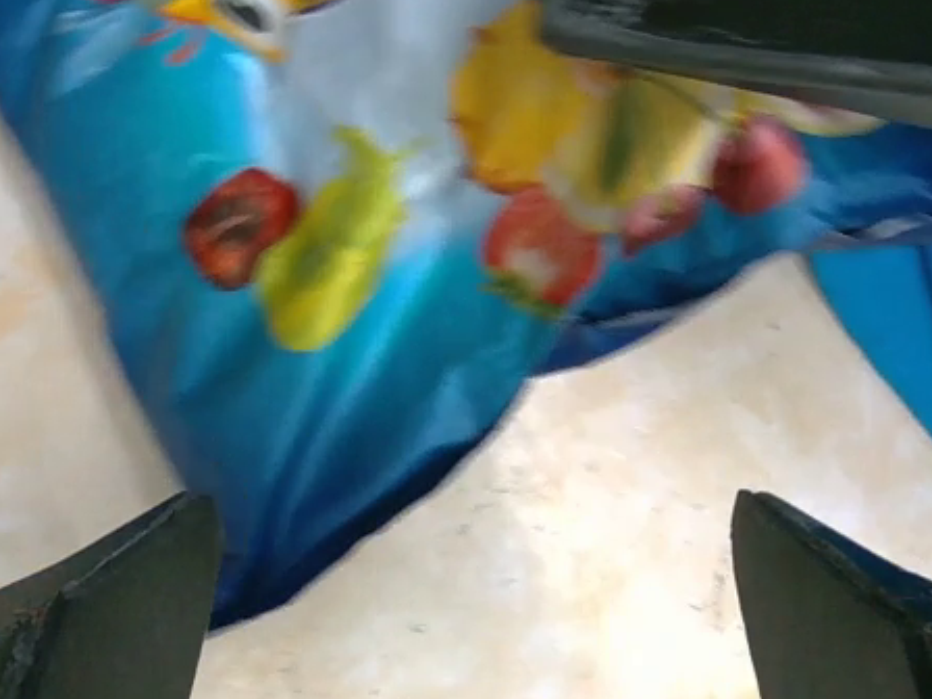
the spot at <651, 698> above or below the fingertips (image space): below
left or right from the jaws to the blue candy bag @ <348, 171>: left
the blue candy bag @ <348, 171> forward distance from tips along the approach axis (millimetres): 71
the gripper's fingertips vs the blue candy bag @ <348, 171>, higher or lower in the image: lower
